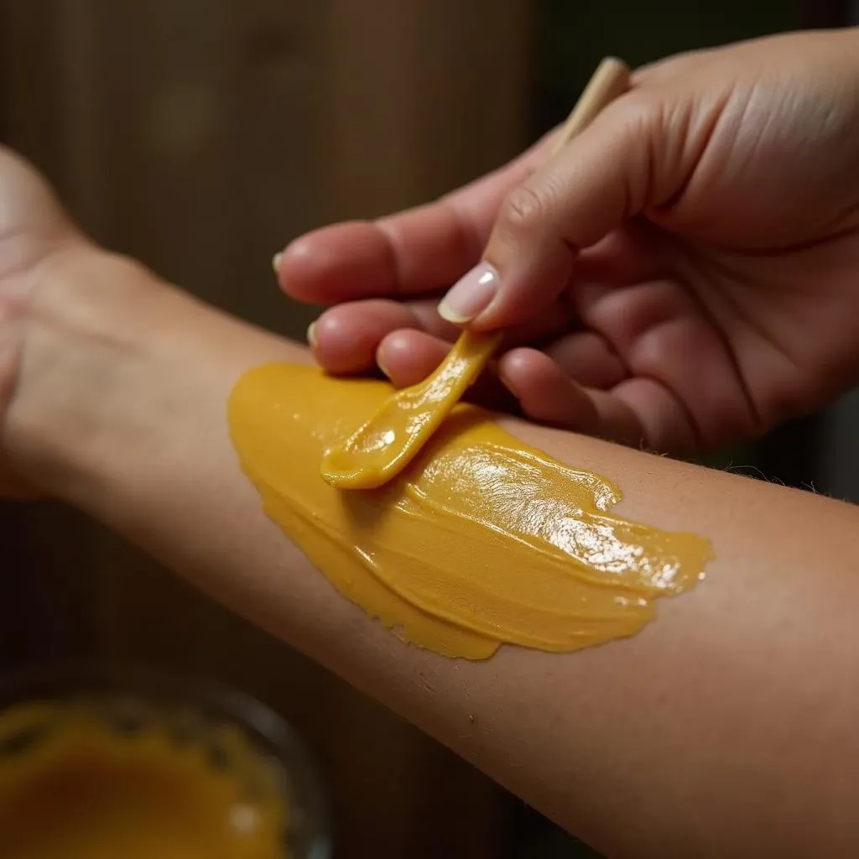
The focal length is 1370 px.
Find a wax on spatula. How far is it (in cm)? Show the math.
Location: (462, 360)
Endpoints: (362, 487), (623, 65)
Apparent size = sqrt((623 - 362)**2 + (487 - 65)**2) = 496 px
True size ~ 10.5 cm
Depth = focal length * true size / apparent size = 1370 * 10.5 / 496 = 29.0 cm
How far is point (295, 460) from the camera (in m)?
0.294
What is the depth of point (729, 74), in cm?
31.9
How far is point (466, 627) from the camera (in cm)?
26.6
